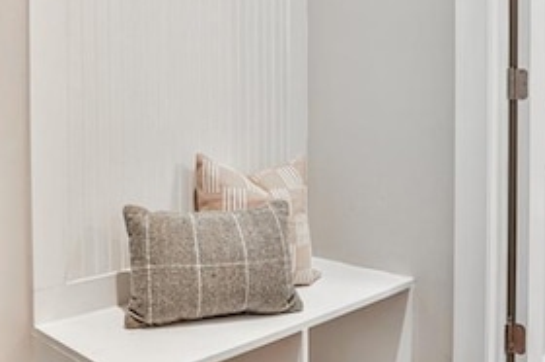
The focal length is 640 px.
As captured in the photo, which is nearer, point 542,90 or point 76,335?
point 76,335

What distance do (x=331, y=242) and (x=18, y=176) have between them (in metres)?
1.13

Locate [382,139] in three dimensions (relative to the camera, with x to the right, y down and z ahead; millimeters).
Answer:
(340, -138, 2067)

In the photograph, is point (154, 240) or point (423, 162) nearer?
point (154, 240)

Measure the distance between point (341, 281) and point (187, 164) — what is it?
1.93 ft

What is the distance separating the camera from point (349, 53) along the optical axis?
2123 millimetres

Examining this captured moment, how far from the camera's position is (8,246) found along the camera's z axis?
1.48 metres

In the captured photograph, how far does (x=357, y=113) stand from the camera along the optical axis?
212 centimetres

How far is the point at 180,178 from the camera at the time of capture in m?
1.86

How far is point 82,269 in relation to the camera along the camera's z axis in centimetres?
163

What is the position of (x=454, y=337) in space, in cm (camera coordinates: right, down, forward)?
(51, 44, 195)

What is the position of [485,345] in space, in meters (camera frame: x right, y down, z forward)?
(0.58, 0.45, 1.90)

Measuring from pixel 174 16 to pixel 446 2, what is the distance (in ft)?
2.60

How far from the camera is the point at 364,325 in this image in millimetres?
2169

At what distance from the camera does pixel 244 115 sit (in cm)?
205

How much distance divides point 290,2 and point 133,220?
1.03 m

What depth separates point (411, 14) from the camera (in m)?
1.96

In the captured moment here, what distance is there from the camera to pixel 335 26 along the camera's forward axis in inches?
84.8

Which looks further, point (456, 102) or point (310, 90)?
point (310, 90)

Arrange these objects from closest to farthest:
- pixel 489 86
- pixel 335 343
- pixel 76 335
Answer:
pixel 76 335, pixel 489 86, pixel 335 343

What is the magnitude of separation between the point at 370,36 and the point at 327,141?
38 centimetres

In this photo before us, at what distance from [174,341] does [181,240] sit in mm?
242

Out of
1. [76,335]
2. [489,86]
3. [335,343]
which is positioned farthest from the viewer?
[335,343]
